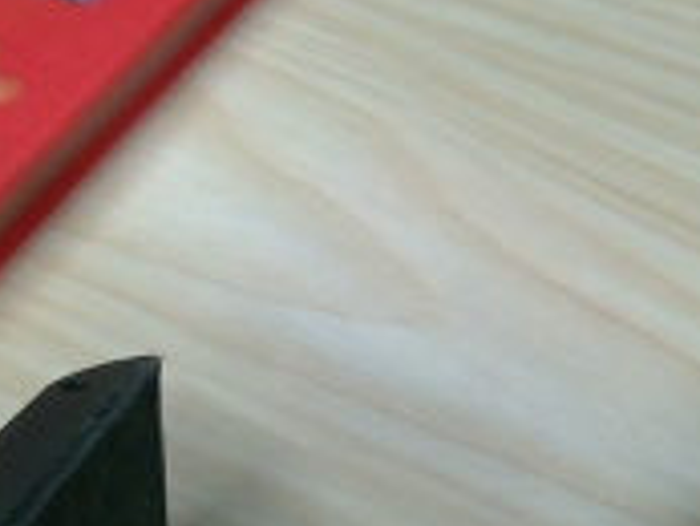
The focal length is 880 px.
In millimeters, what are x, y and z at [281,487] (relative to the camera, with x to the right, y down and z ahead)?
(-8, 28, 108)

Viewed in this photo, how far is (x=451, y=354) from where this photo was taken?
0.387ft

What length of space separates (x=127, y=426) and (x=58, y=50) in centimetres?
7.9

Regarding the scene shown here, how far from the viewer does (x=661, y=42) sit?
0.152 metres

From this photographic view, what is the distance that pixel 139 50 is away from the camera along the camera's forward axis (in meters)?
0.137

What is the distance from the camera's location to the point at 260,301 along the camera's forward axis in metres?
0.123

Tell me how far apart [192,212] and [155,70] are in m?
0.027

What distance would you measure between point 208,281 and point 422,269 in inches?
1.20

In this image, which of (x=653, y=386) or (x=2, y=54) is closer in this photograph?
(x=653, y=386)

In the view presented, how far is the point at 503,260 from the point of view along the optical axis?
12.7 centimetres

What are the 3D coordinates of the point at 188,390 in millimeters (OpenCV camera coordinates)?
(-21, 17, 116)

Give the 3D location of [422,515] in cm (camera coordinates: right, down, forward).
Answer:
(0.9, 3.1, 10.5)

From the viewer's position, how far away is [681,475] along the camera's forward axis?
0.107m

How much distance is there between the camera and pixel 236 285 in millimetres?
125

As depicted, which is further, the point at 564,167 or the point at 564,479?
the point at 564,167

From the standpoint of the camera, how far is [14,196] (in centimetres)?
12.5

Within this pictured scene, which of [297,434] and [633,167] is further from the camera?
[633,167]

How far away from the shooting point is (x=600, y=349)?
11.8 centimetres

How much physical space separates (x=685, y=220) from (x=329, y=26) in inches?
2.69

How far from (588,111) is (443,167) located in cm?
2.7

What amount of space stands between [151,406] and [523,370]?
0.176 ft
